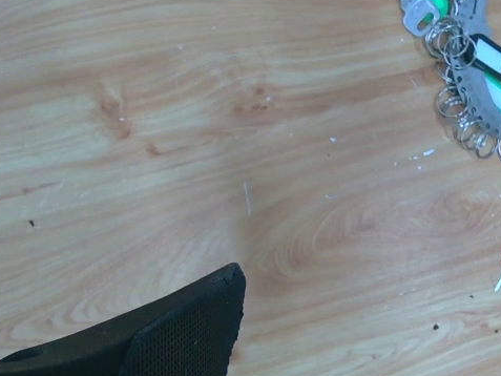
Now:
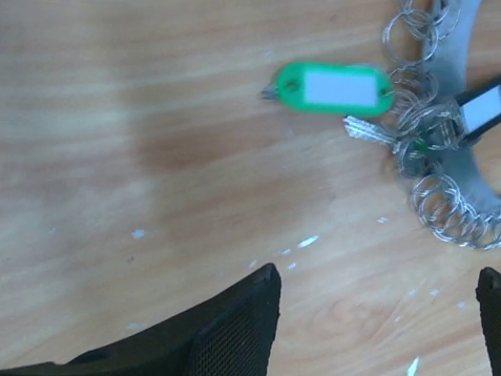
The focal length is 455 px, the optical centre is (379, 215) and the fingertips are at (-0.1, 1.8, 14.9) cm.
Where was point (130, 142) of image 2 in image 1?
[331, 87]
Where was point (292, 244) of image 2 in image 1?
[419, 153]
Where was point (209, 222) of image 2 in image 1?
[371, 135]
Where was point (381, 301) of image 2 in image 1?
[480, 199]
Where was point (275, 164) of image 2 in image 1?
[407, 102]
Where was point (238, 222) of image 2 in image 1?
[387, 136]
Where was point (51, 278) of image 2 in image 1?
[289, 162]
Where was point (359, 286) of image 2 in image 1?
[463, 186]
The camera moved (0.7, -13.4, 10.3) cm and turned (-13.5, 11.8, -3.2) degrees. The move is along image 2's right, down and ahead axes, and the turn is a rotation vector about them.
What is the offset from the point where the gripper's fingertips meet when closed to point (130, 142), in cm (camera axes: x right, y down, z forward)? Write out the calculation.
Match in image 1: (331, 87)
Lens distortion: small
Without the rotation = (331, 87) rotated by (13.5, -11.8, 3.2) degrees = (234, -55)
Shift in y = -55 - 142 = -197 px
Pixels from centre = -55 - 215 = -270 px
Depth = (focal length · move down - pixels from centre · move ahead) / shift = (455 · (-13.4) - (-270) · 10.3) / (-197) = (-6097 - (-2781)) / (-197) = -3316 / (-197) = 16.8 cm
Right of the camera = (x - centre x) · depth / focal length = (130 - 379) · 16.8 / 455 = -9.2 cm
Down from the camera = (y - centre y) · depth / focal length = (142 - 215) · 16.8 / 455 = -2.7 cm
Offset = (right, down, depth) - fingertips = (-9.2, -2.7, 16.8) - (-0.1, 1.8, 14.9) = (-9.1, -4.5, 1.9) cm
Would closing now pinch that exact spot? no
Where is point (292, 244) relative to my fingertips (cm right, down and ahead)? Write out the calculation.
Match in image 1: (419, 153)
Lens distortion: small
Without the rotation = (419, 153) rotated by (13.5, -11.8, 3.2) degrees = (331, 37)
Shift in y = 37 - 244 = -207 px
Pixels from centre = 37 - 215 = -178 px
Depth = (focal length · move down - pixels from centre · move ahead) / shift = (455 · (-13.4) - (-178) · 10.3) / (-207) = (-6097 - (-1833.4)) / (-207) = -4263.6 / (-207) = 20.6 cm
Right of the camera = (x - centre x) · depth / focal length = (292 - 379) · 20.6 / 455 = -3.9 cm
Down from the camera = (y - centre y) · depth / focal length = (244 - 215) · 20.6 / 455 = 1.3 cm
Offset = (right, down, depth) - fingertips = (-3.9, 1.3, 20.6) - (-0.1, 1.8, 14.9) = (-3.8, -0.5, 5.7) cm
Would closing now pinch that exact spot? no
